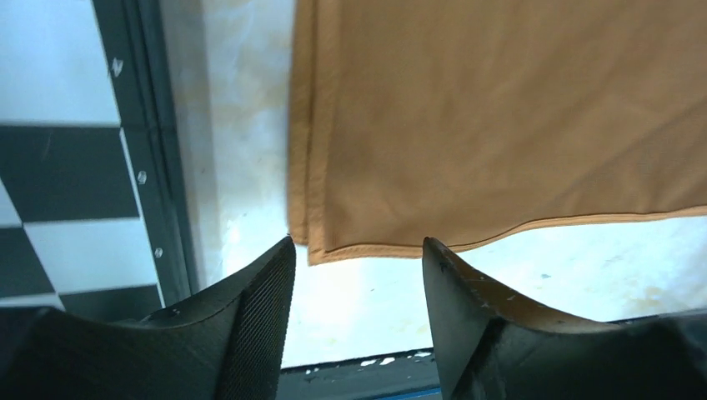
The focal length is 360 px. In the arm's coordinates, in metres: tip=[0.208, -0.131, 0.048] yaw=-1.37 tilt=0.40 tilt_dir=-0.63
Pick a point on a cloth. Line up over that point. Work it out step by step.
Cloth: pixel (497, 118)
Where the gripper would land: (338, 200)
Offset right in the picture ≈ 0.079 m
Offset up in the picture ≈ 0.034 m
Picture right, in the arm's axes = (cos(yaw), sin(yaw)) = (cos(-1.37), sin(-1.37)) = (0.199, -0.980)
Picture up, in the arm's axes = (-sin(yaw), cos(yaw)) = (0.980, 0.199)
Move = offset right × picture right + offset up × picture up = 0.079 × (0.199, -0.980) + 0.034 × (0.980, 0.199) = (0.049, -0.071) m
Target = tip + move = (0.208, -0.131) + (0.049, -0.071) = (0.257, -0.202) m
Distance to move = √(0.049² + (-0.071)²) = 0.086 m
Lined up to begin with (within 0.02 m)? 0.086 ≥ 0.02, so no
